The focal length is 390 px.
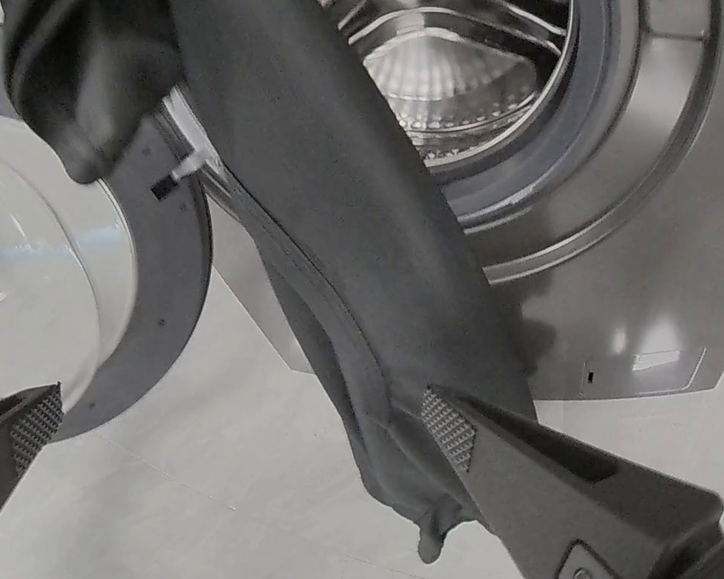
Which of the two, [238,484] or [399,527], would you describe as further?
[238,484]

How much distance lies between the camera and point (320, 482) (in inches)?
20.53

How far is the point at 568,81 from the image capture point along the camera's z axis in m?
0.261

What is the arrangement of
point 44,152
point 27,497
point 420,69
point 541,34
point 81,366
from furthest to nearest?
1. point 27,497
2. point 420,69
3. point 541,34
4. point 81,366
5. point 44,152

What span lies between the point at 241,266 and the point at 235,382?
1.007 ft

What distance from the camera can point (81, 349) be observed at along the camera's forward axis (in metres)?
0.323

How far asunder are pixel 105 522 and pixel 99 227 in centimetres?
55.2

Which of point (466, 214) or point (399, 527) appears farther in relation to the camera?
point (399, 527)

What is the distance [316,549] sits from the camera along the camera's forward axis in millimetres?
459

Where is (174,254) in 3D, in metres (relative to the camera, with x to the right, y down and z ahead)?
(-0.175, -0.028, 0.339)

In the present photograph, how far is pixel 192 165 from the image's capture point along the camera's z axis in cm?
32.4

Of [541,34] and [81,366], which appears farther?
[541,34]

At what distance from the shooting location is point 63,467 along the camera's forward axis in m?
0.627

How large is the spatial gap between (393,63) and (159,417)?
734 millimetres

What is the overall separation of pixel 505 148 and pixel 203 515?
0.597 meters

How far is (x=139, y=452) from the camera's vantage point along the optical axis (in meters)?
0.623

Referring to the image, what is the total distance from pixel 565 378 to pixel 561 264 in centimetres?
18.0

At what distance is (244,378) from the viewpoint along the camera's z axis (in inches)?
27.10

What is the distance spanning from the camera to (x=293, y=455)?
0.559 metres

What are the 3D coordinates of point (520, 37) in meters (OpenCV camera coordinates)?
(0.225, -0.302, 0.440)

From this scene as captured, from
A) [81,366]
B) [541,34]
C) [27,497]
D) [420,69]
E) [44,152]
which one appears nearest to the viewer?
[44,152]

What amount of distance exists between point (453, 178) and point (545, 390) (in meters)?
0.284

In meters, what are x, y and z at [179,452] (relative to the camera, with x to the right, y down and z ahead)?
(-0.286, 0.291, 0.607)
